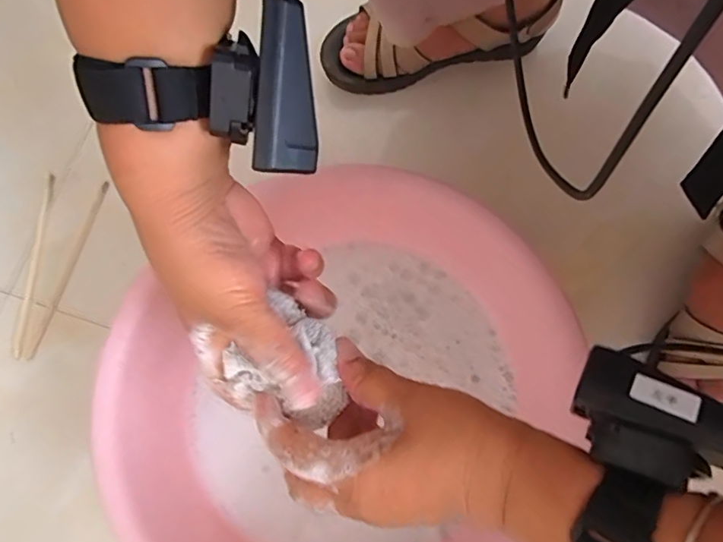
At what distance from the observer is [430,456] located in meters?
0.23

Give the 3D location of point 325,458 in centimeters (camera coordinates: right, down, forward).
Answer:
(-1.6, 8.7, 23.6)

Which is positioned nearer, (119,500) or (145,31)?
(145,31)

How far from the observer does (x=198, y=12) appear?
0.21 metres

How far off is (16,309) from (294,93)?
44.4cm

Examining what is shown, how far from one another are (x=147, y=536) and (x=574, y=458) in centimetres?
29.0

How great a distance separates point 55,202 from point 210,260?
396mm

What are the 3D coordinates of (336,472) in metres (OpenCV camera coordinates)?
(-0.011, 0.091, 0.231)

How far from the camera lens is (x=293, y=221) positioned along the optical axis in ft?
1.52

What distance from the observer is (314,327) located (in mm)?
276

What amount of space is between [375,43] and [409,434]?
0.41m

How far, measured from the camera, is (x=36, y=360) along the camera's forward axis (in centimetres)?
51.5

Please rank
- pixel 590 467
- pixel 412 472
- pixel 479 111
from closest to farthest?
pixel 590 467 < pixel 412 472 < pixel 479 111

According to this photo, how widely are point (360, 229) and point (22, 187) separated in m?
0.38

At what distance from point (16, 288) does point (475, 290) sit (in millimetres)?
454

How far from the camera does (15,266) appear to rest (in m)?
0.55

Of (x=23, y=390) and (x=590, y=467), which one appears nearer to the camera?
(x=590, y=467)

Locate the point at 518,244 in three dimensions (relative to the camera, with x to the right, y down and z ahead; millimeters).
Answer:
(119, -19, 390)

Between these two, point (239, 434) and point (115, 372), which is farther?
point (239, 434)

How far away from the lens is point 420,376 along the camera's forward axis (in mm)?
443

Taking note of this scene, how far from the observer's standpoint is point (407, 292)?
18.23 inches

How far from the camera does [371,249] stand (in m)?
0.47

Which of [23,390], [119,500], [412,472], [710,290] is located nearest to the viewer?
[412,472]
